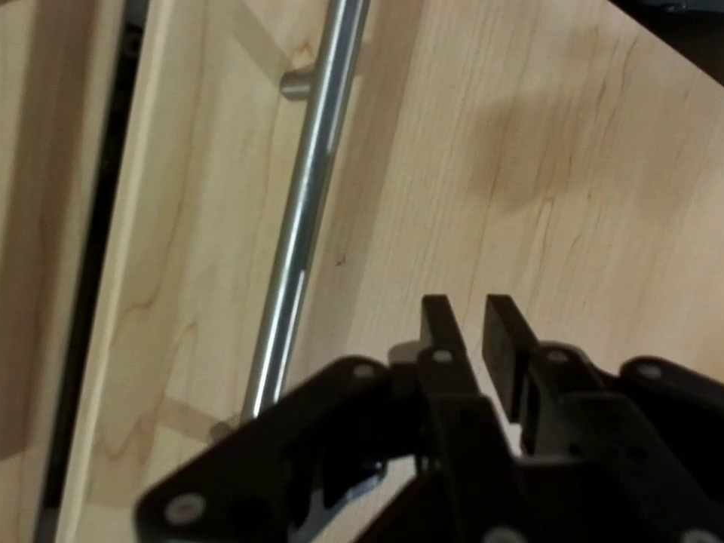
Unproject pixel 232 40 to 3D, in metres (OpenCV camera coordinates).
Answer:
(-0.039, -0.070, 0.168)

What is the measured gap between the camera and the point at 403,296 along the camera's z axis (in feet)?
0.765

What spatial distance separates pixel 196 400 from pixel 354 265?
0.248ft

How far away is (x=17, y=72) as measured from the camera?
0.557ft

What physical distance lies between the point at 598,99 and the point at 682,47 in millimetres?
204

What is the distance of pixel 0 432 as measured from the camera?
189 mm

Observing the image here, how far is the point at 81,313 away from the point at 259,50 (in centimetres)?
10.9

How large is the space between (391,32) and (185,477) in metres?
0.169

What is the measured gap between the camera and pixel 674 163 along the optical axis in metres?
0.334

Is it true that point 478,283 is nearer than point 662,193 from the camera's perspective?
Yes

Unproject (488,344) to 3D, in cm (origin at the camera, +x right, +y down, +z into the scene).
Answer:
(3.6, 2.1, 16.0)

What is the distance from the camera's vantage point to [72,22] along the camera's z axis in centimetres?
17.5

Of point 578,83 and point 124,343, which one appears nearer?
point 124,343

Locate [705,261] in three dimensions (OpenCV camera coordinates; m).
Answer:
(0.239, -0.007, 0.387)

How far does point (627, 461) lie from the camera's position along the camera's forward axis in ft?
0.286

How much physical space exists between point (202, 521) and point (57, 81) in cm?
15.4

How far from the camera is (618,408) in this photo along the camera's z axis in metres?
0.101

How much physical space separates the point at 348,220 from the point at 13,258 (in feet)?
0.371

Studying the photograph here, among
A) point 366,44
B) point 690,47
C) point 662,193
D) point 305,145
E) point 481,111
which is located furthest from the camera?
point 690,47

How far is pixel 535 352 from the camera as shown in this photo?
13.0 cm

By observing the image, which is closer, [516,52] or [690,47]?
[516,52]

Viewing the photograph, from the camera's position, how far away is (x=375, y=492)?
0.256 meters

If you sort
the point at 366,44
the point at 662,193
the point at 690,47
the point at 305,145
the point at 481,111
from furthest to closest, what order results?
the point at 690,47 → the point at 662,193 → the point at 481,111 → the point at 366,44 → the point at 305,145
